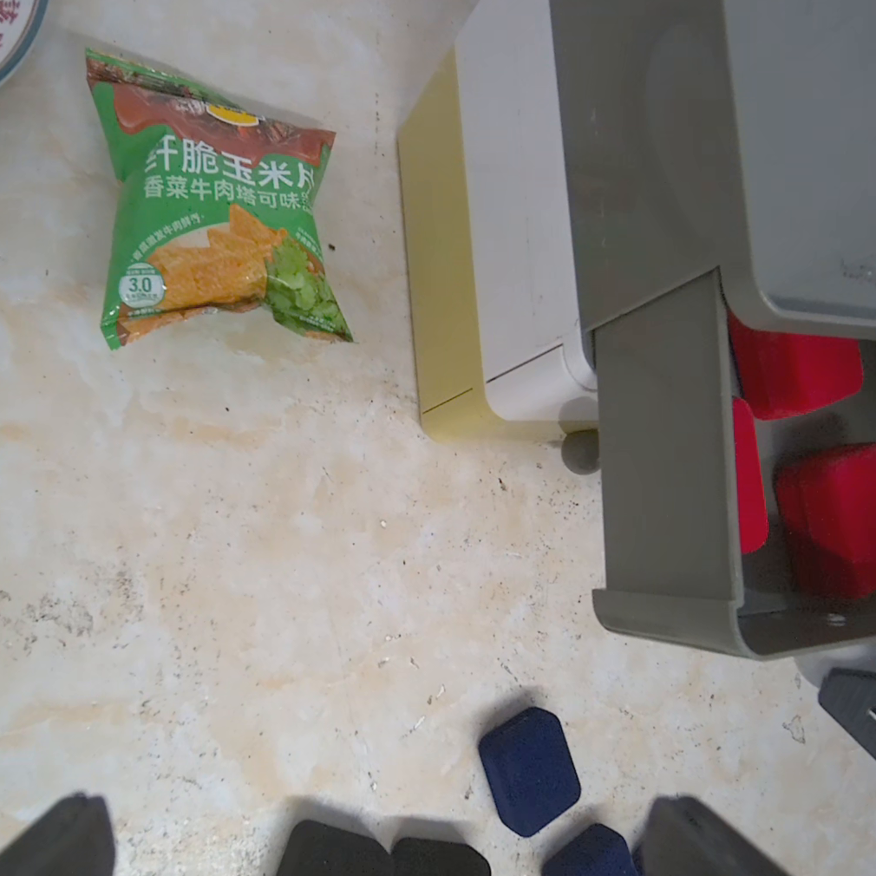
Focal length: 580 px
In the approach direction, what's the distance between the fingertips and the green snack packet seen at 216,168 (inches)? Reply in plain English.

The green snack packet seen at 216,168 lies ahead of the gripper tips, along the gripper axis, by 9.9 in.

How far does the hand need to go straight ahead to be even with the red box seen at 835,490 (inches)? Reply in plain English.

The forward distance from the fingertips along the approach axis to the red box seen at 835,490 is 6.2 in.

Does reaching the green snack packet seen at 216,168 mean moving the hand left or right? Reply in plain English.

The green snack packet seen at 216,168 is positioned to the gripper's left.

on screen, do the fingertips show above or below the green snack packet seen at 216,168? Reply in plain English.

The fingertips appear below the green snack packet seen at 216,168 in the photo.

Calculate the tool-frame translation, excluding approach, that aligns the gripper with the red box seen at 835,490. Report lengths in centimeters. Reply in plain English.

The sideways and vertical offset from the gripper's axis to the red box seen at 835,490 is 20.2 cm right and 2.6 cm down.

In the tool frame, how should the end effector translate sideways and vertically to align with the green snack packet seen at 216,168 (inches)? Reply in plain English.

In the tool frame, pointing the fingers straight at the green snack packet seen at 216,168 calls for a shift of 2.7 in left and 3.5 in up.

